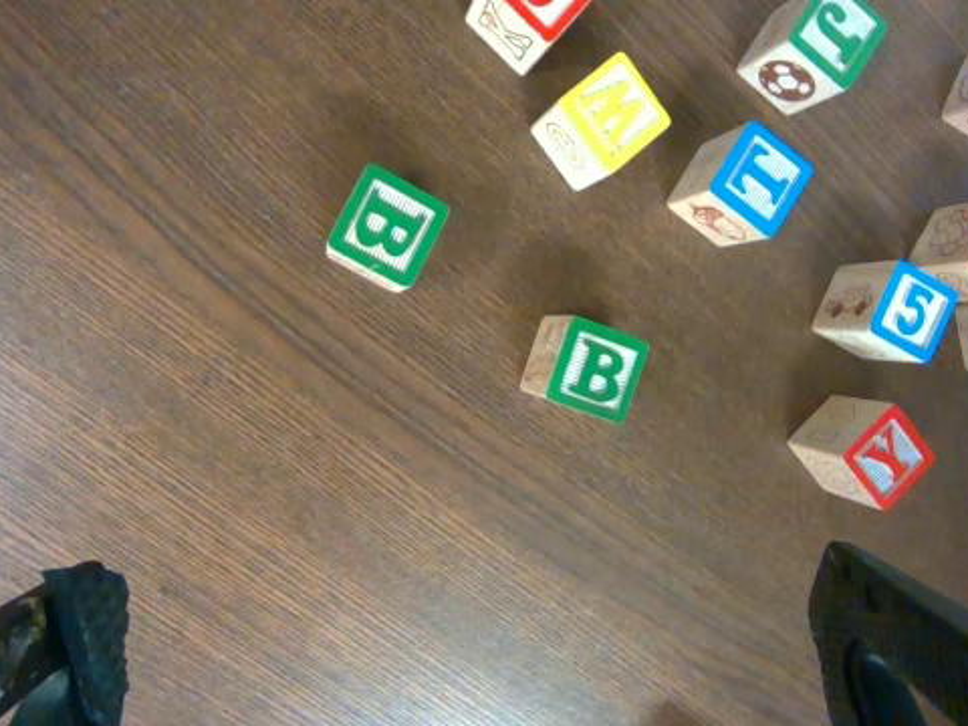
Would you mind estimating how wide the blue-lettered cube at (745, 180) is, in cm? The blue-lettered cube at (745, 180): about 3.9 centimeters.
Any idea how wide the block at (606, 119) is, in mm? Something like 39 millimeters.
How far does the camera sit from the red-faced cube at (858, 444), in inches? Approximately 9.5 inches.
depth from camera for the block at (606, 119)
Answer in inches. Roughly 8.5 inches.
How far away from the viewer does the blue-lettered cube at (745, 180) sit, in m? I'd say 0.225 meters.
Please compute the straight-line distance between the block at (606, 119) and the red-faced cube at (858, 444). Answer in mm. I'd say 151 millimeters.
